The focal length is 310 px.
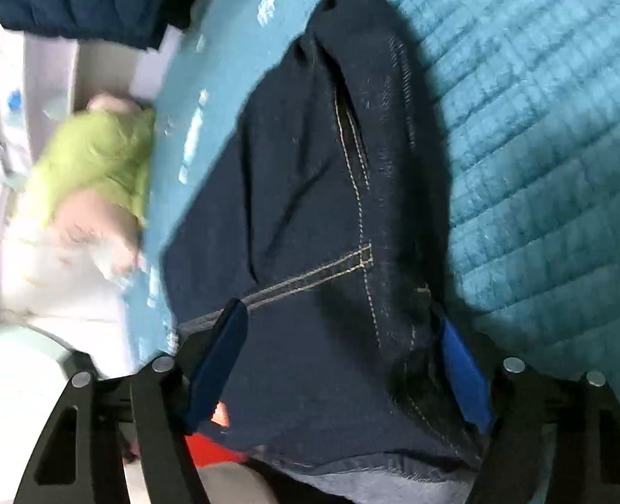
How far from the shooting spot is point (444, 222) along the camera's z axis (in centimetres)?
11.9

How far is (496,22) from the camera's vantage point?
0.286 feet

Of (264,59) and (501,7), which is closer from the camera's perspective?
(501,7)

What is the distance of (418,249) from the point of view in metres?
0.114

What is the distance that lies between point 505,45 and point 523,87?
0.023 metres

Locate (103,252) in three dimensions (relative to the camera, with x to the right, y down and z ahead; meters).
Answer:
(-0.877, 0.021, 1.092)

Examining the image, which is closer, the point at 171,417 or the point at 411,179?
the point at 171,417

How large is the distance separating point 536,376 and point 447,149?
9.7cm

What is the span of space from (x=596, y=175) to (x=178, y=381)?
144 mm

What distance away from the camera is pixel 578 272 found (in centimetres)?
7.4

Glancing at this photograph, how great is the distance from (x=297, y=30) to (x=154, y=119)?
3.294 feet

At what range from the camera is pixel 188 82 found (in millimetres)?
574

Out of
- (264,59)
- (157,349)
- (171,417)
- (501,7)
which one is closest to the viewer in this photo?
(171,417)

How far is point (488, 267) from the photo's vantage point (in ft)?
0.342

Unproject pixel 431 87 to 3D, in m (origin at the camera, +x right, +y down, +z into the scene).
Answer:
(0.056, -0.077, 0.121)

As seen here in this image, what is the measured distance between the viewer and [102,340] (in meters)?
1.327

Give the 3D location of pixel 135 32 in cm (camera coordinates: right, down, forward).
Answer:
(-42.5, -49.2, 49.2)

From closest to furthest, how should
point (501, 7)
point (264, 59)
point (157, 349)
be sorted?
point (501, 7) < point (264, 59) < point (157, 349)

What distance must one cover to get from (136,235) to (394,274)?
1.098 meters

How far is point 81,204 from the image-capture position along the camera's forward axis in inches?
33.49

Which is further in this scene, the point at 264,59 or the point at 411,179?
the point at 264,59

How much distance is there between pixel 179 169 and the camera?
55.1cm

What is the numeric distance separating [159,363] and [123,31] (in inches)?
30.59
